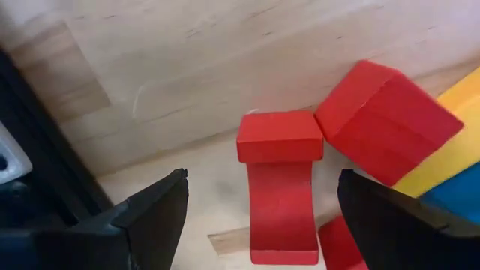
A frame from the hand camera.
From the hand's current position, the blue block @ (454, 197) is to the right.
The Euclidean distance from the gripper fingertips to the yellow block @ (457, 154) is 0.07 m.
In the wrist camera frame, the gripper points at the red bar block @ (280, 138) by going up.
